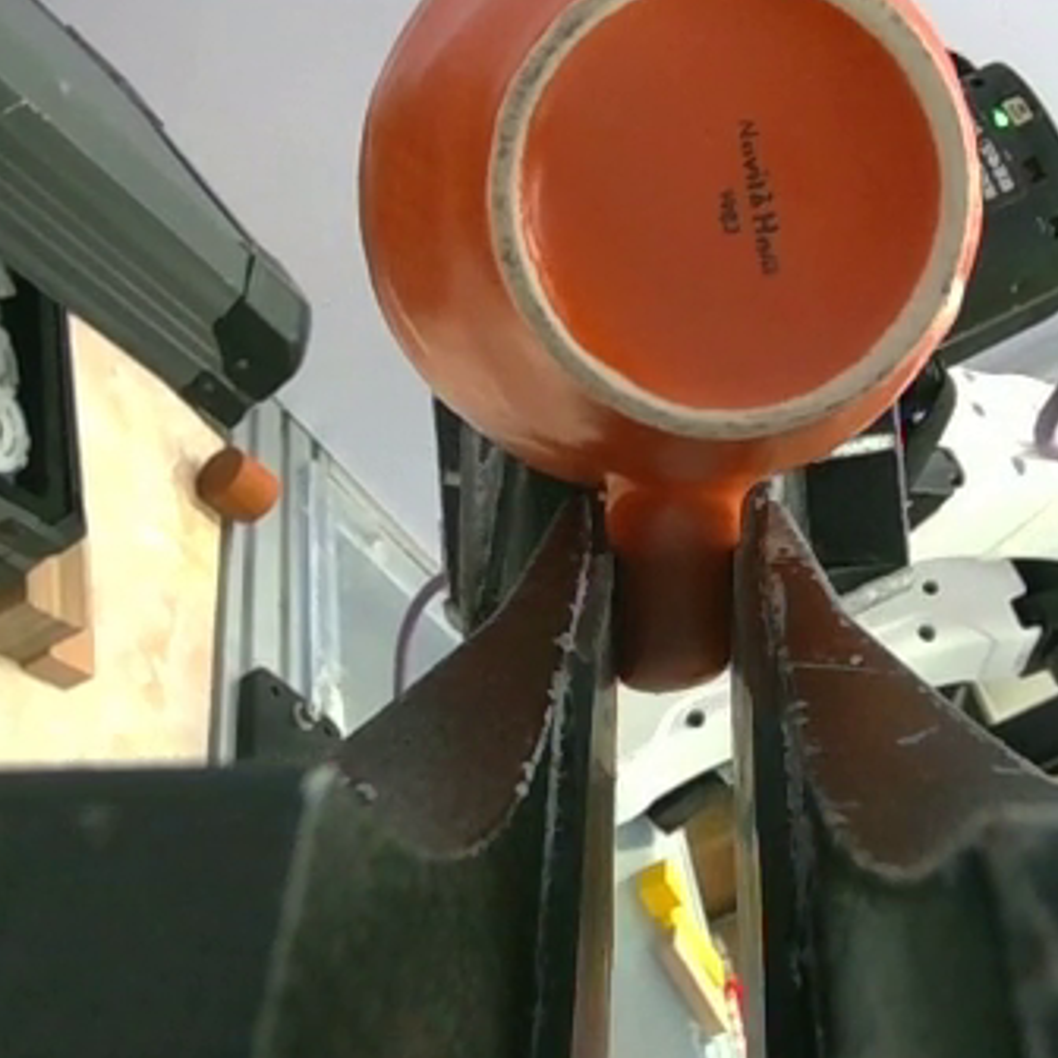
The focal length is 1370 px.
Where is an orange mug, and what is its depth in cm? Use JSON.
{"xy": [669, 168], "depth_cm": 10.7}
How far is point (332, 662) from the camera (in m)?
0.711
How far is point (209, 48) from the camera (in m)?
0.674
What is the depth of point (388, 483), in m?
0.876
